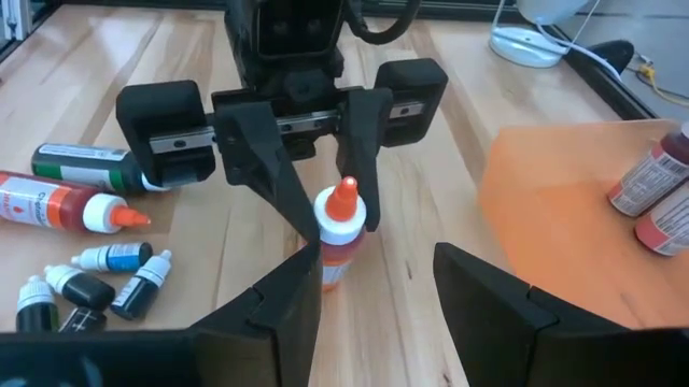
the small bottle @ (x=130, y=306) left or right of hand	Left.
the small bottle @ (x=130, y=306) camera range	21.2 cm.
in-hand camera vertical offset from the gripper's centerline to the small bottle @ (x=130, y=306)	8.2 cm down.
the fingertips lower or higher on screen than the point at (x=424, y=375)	Higher.
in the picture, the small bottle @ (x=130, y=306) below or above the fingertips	Below.
